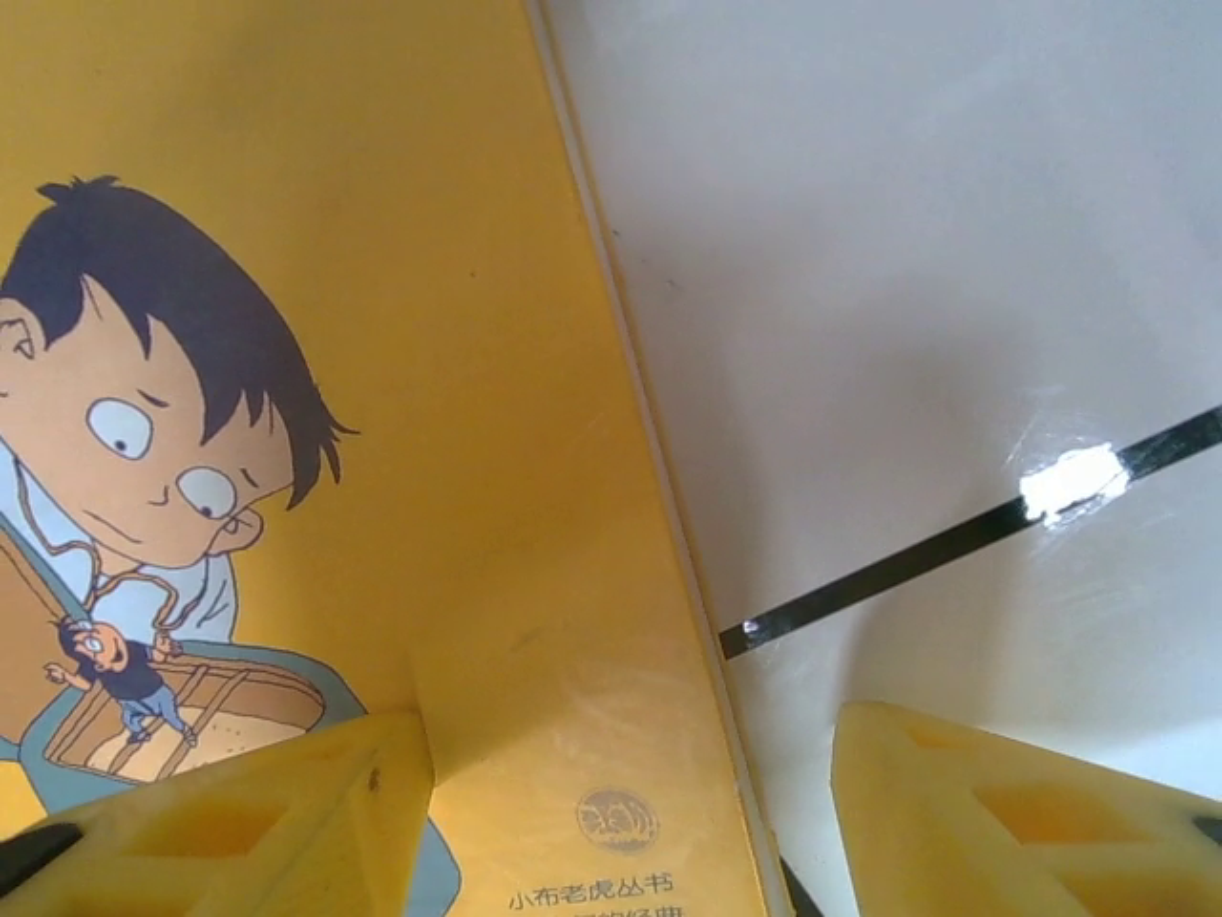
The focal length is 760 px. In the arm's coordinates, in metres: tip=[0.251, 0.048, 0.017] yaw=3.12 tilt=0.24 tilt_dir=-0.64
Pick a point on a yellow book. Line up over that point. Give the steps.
Yellow book: at (329, 463)
Going straight down, the gripper lands at: (627, 745)
Error right in the picture ≈ -0.033 m
Error up in the picture ≈ 0.036 m
Picture right, in the arm's axes = (cos(yaw), sin(yaw)) = (cos(3.12), sin(3.12)) = (-1.000, 0.022)
Picture up, in the arm's axes = (-sin(yaw), cos(yaw)) = (-0.022, -1.000)
Move = error right * picture right + error up * picture up = -0.033 * (-1.000, 0.022) + 0.036 * (-0.022, -1.000) = (0.032, -0.037) m
Target = tip + move = (0.251, 0.048) + (0.032, -0.037) = (0.283, 0.011) m
Length of the move = sqrt(0.032^2 + (-0.037)^2) = 0.049 m
Already lined up (within 0.02 m)? 0.049 >= 0.02, so no
